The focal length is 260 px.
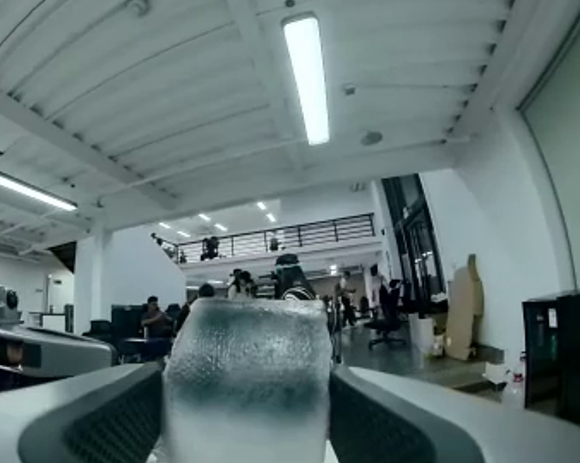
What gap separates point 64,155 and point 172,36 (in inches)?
64.84

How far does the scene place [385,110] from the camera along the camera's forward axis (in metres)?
2.454

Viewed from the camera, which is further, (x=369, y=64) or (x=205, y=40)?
(x=369, y=64)

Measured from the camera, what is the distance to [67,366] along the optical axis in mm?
146

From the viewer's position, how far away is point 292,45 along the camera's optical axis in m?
1.278

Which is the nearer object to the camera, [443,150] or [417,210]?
[443,150]

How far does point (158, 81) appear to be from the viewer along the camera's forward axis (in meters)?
1.667

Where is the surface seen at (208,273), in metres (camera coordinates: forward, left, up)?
(5.372, 1.760, -0.918)

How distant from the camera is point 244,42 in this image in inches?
54.82

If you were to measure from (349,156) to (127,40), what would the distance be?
2.709 meters

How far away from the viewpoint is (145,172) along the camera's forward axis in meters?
2.827

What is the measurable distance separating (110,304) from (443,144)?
5.676m

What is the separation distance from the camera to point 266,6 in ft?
4.267

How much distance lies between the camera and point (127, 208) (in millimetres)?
3694

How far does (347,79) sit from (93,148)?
8.367 feet

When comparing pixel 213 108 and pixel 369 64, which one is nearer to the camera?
pixel 369 64

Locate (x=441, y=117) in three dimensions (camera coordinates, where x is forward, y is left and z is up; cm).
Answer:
(262.1, -170.6, 125.0)
